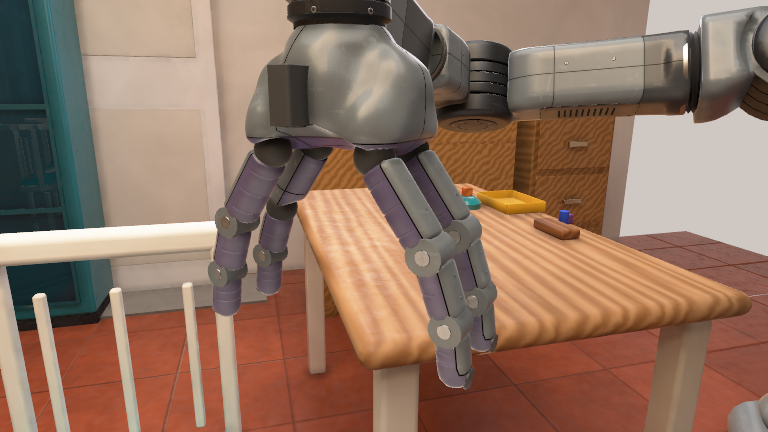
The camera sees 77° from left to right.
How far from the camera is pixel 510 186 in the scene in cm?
269.2

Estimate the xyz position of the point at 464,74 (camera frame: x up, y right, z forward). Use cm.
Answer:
(16.8, 9.5, 57.0)

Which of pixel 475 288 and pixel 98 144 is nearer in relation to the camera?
pixel 475 288

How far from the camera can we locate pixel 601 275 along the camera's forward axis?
40.91 inches

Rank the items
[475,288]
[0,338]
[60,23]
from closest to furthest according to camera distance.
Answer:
[475,288], [0,338], [60,23]

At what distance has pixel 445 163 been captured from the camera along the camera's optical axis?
2.554m

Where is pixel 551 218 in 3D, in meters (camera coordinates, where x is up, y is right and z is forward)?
(-0.007, 0.487, 1.400)

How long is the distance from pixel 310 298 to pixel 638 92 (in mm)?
1597

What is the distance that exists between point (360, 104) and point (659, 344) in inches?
41.65

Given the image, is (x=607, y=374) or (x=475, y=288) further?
(x=607, y=374)

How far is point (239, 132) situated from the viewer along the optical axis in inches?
117.27

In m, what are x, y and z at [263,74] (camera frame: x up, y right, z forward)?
(0.085, -0.072, 0.289)

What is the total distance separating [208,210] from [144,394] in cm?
121.7

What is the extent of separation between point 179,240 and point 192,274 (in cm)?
227.3

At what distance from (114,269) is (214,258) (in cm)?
289.1

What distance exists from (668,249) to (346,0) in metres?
4.179

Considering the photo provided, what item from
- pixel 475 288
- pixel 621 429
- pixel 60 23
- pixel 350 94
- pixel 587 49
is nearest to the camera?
pixel 350 94

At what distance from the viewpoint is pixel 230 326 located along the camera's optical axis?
2.957 ft

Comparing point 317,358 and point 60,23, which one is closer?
point 317,358

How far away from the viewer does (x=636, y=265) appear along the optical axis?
1102mm

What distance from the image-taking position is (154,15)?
8.387ft

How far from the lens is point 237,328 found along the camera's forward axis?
2.450 m

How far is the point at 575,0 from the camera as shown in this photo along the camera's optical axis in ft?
11.058
